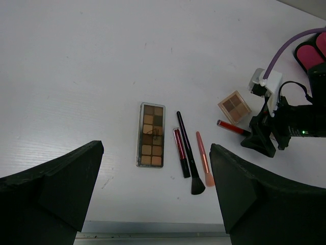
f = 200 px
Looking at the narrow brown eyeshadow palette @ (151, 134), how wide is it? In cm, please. 5 cm
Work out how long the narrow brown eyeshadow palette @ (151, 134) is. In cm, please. 13 cm
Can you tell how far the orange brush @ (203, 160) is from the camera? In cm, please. 42 cm
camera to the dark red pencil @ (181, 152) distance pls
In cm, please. 41 cm
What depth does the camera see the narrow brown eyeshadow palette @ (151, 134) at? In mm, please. 401 mm
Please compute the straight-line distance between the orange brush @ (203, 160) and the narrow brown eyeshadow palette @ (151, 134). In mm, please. 123 mm
